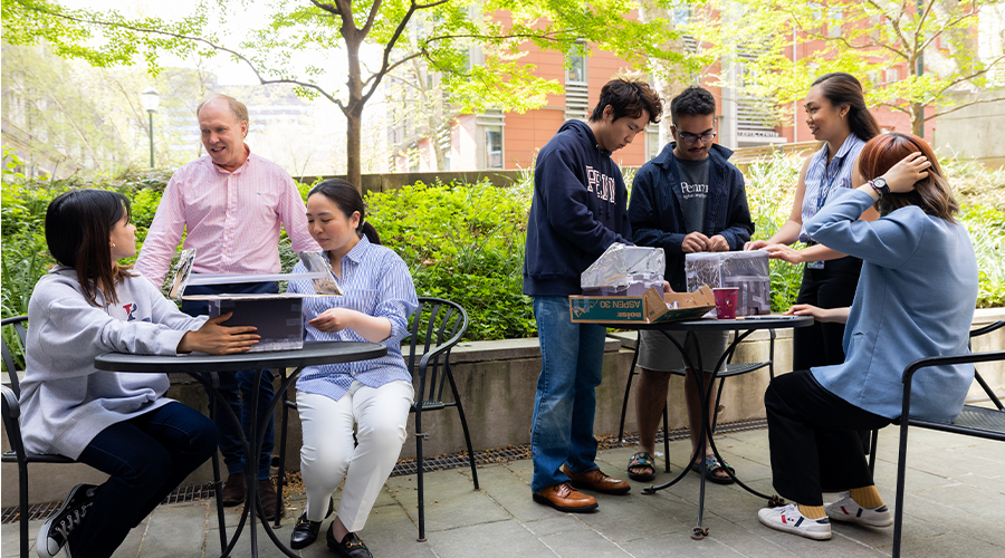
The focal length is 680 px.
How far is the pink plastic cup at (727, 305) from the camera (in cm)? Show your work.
Edges: (726, 287), (726, 319)
True size ≈ 13.1 cm
Apparent size = 319 − 287 = 32 px
Distance from the camera = focal length × true size / apparent size = 680 × 13.1 / 32 = 278.4 cm
